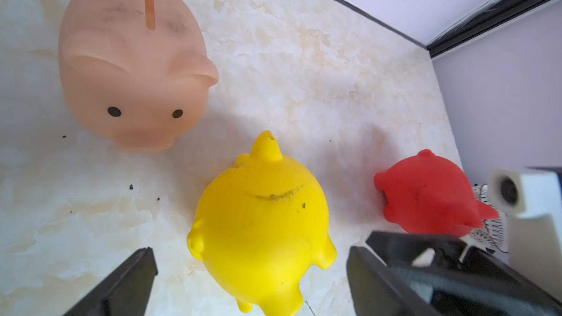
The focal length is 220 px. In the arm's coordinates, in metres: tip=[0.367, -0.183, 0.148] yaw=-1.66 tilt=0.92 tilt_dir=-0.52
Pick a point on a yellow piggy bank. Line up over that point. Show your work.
Yellow piggy bank: pixel (258, 238)
Going straight down, the gripper lands at: (203, 247)
Error right in the image ≈ 0.028 m
Error up in the image ≈ 0.005 m
Image right, in the arm's axes = (cos(yaw), sin(yaw)) = (cos(-1.66), sin(-1.66)) = (-0.089, -0.996)
Image up, in the arm's axes = (-sin(yaw), cos(yaw)) = (0.996, -0.089)
Move = error right × image right + error up × image up = 0.028 × (-0.089, -0.996) + 0.005 × (0.996, -0.089) = (0.002, -0.028) m
Goal = tip + move = (0.367, -0.183) + (0.002, -0.028) = (0.369, -0.211) m
Length of the move = √(0.002² + (-0.028)²) = 0.028 m
Lined up already (within 0.02 m)? 0.028 ≥ 0.02, so no
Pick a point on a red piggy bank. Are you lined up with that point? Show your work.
Red piggy bank: pixel (432, 203)
Going straight down, the gripper lands at: (203, 247)
Error right in the image ≈ 0.302 m
Error up in the image ≈ 0.034 m
Image right, in the arm's axes = (cos(yaw), sin(yaw)) = (cos(-1.66), sin(-1.66)) = (-0.089, -0.996)
Image up, in the arm's axes = (-sin(yaw), cos(yaw)) = (0.996, -0.089)
Move = error right × image right + error up × image up = 0.302 × (-0.089, -0.996) + 0.034 × (0.996, -0.089) = (0.007, -0.304) m
Goal = tip + move = (0.367, -0.183) + (0.007, -0.304) = (0.374, -0.487) m
Length of the move = √(0.007² + (-0.304)²) = 0.304 m
Lined up (within 0.02 m)? 0.304 ≥ 0.02, so no
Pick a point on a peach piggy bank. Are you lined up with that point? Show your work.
Peach piggy bank: pixel (138, 72)
Going straight down, the gripper lands at: (203, 247)
Error right in the image ≈ -0.054 m
Error up in the image ≈ 0.089 m
Image right, in the arm's axes = (cos(yaw), sin(yaw)) = (cos(-1.66), sin(-1.66)) = (-0.089, -0.996)
Image up, in the arm's axes = (-sin(yaw), cos(yaw)) = (0.996, -0.089)
Move = error right × image right + error up × image up = -0.054 × (-0.089, -0.996) + 0.089 × (0.996, -0.089) = (0.093, 0.046) m
Goal = tip + move = (0.367, -0.183) + (0.093, 0.046) = (0.460, -0.137) m
Length of the move = √(0.093² + 0.046²) = 0.104 m
Lined up (within 0.02 m)? 0.104 ≥ 0.02, so no
